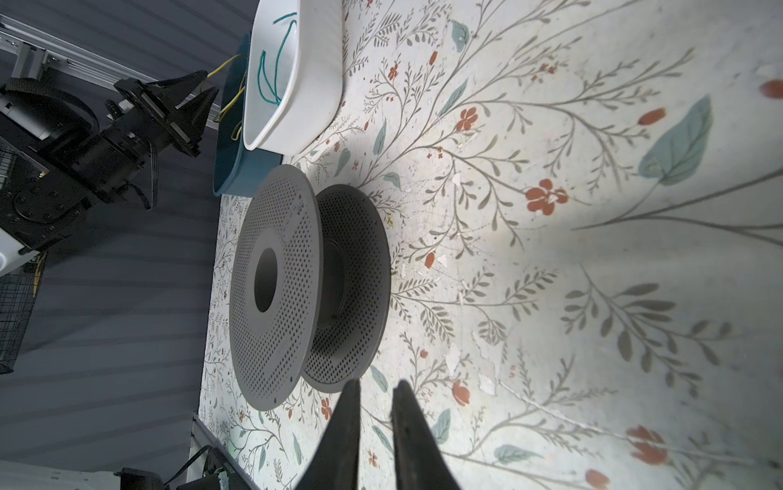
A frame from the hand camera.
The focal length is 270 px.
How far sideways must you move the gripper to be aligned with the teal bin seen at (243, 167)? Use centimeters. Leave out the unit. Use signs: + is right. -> -19.5
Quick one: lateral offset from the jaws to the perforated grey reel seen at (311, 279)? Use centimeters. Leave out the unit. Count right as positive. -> -4.2
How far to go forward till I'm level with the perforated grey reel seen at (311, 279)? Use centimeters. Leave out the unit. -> 9.2
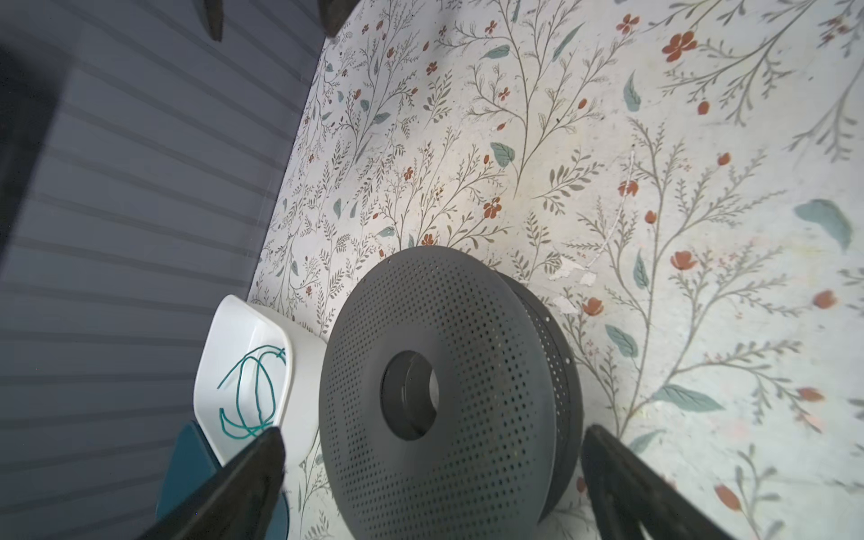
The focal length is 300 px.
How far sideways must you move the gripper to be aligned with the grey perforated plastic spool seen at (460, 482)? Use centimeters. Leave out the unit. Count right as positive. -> 1.7
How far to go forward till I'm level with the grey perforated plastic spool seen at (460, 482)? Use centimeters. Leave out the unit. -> 4.3
